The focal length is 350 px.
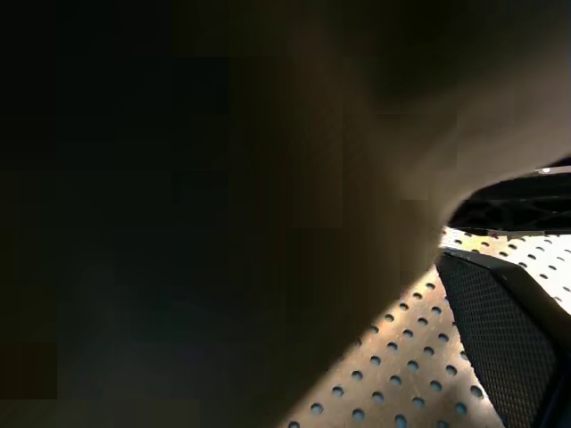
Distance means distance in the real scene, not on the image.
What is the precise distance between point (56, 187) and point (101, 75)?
20 millimetres

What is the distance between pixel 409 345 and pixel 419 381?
20mm

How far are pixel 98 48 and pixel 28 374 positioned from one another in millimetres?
58

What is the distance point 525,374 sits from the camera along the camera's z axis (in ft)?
0.223

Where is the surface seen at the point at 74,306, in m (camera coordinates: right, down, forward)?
(-0.040, 0.017, 0.065)

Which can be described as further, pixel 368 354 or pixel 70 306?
pixel 368 354

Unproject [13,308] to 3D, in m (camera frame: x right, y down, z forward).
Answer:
(-0.048, 0.016, 0.060)

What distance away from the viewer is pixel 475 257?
0.092 meters

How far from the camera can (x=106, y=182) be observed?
0.062m

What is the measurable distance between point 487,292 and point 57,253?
9.0 centimetres

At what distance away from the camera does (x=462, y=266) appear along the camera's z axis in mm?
93

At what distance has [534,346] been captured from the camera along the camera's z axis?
6.7 cm

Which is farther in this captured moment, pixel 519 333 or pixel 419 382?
pixel 419 382

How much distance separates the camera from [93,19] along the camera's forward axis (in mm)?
54

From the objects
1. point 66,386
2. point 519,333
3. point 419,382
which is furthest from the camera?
point 419,382

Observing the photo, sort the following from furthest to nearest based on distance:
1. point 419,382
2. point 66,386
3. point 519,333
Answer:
1. point 419,382
2. point 519,333
3. point 66,386

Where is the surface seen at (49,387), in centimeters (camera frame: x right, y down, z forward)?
(-4.5, 3.2, 6.5)

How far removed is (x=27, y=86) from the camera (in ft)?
0.176

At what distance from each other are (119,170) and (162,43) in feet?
0.076

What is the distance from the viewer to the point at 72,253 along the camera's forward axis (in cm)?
6.3

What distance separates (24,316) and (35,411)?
0.019 m

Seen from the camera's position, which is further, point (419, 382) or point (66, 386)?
point (419, 382)

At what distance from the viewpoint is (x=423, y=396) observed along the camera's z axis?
0.193 metres
